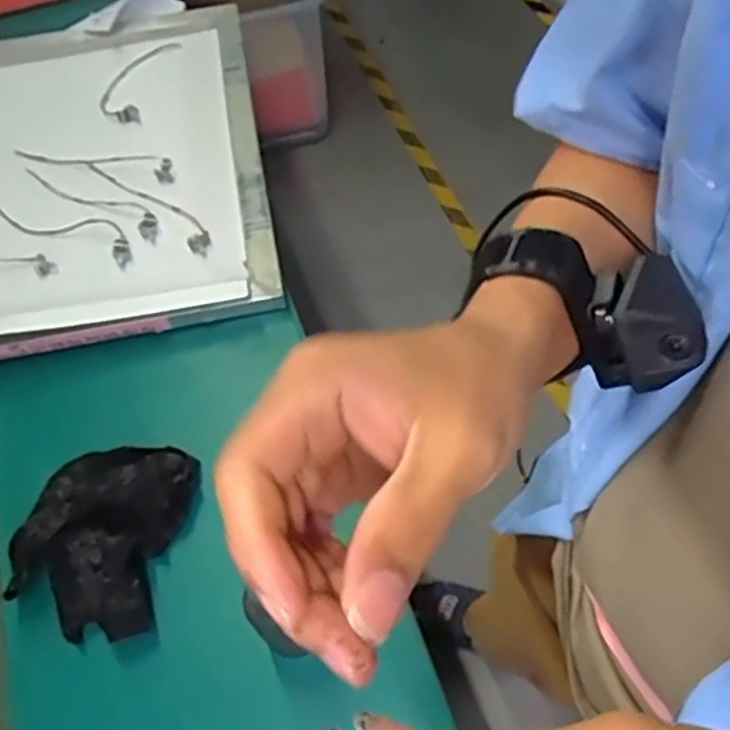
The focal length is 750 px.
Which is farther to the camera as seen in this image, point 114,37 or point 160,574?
point 114,37

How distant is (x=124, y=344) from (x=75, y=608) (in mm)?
262

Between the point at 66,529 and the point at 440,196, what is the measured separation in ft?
4.624

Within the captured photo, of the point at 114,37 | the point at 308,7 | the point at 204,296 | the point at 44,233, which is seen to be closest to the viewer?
the point at 204,296

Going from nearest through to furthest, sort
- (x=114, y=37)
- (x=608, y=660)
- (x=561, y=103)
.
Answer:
(x=561, y=103) < (x=608, y=660) < (x=114, y=37)

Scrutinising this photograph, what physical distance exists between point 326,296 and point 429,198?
38.1cm

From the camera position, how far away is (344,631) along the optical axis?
0.187m

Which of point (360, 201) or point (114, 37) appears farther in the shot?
point (360, 201)

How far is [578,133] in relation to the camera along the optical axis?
0.358m

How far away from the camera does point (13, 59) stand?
994 millimetres

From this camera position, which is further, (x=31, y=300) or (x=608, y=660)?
(x=31, y=300)

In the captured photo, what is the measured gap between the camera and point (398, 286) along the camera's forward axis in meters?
1.893

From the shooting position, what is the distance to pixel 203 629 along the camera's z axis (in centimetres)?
60.7

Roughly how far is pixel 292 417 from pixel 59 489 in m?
0.487

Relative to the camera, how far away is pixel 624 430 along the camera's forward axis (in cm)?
35.5

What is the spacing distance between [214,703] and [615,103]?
503 mm

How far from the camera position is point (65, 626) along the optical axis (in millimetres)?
581

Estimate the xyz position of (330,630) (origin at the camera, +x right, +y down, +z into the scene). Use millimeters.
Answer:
(-9, 67, 188)

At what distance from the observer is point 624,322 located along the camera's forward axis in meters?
0.271

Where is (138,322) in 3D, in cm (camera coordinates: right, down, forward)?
(-21.5, -4.0, 72.0)

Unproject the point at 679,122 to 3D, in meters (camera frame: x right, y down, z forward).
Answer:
(0.124, -0.095, 0.298)

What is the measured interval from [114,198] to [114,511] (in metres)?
0.385

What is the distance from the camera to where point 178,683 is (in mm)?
577
